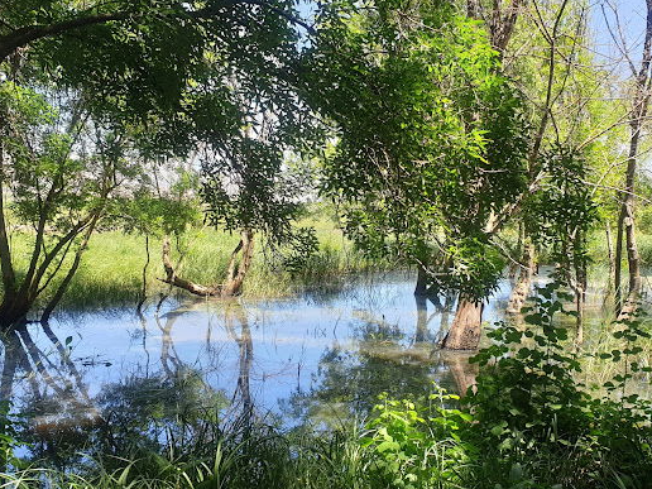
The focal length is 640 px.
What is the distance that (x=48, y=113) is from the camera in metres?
9.18

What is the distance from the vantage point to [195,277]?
16.0m

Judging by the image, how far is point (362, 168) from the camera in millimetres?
4864

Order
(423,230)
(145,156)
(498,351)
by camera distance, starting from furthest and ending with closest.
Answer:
(145,156), (423,230), (498,351)

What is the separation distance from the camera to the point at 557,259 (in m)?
5.24

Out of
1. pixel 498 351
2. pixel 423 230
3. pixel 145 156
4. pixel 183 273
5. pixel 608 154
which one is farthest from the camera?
pixel 183 273

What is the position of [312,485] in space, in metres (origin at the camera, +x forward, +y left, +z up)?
(3.75, 0.07, -1.39)

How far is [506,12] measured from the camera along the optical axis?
8.63 metres

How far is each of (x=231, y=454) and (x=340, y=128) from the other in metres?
2.43

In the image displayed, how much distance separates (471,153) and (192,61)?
229 centimetres

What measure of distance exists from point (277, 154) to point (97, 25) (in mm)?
1675

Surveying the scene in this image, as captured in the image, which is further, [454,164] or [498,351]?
[454,164]

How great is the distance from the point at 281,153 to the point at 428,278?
1.60 m

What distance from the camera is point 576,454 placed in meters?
3.81

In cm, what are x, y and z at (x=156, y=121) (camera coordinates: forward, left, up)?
(599, 155, 112)

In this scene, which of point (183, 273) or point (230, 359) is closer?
point (230, 359)

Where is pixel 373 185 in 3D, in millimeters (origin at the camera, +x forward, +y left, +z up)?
(4853, -360, 450)

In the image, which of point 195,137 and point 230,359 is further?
point 230,359

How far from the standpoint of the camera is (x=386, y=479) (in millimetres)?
3564

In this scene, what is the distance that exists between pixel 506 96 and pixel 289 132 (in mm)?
2190

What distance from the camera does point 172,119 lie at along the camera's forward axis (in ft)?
17.6

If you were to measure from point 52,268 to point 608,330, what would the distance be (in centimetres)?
1130

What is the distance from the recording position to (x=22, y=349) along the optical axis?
411 inches
